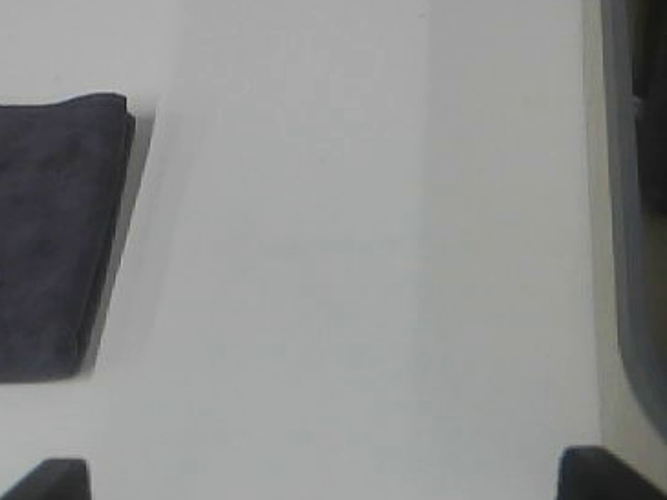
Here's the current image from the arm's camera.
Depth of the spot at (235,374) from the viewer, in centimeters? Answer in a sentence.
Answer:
Seen from the camera, the spot at (235,374) lies at a depth of 46.9 centimeters.
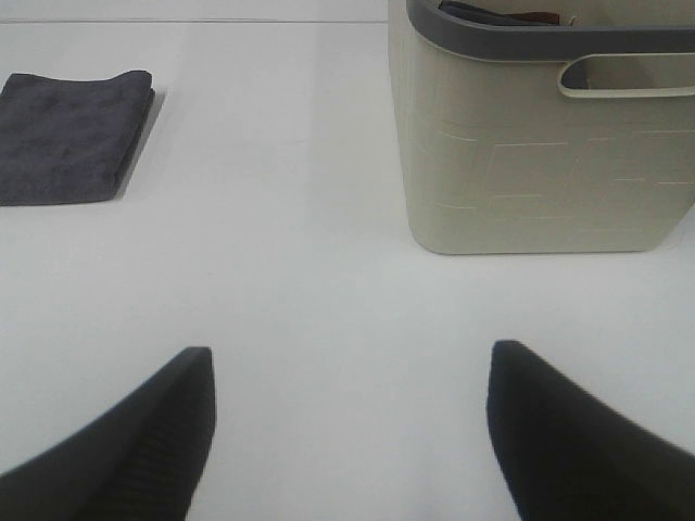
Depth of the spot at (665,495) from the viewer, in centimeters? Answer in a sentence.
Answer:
Seen from the camera, the spot at (665,495) lies at a depth of 6.4 centimeters.
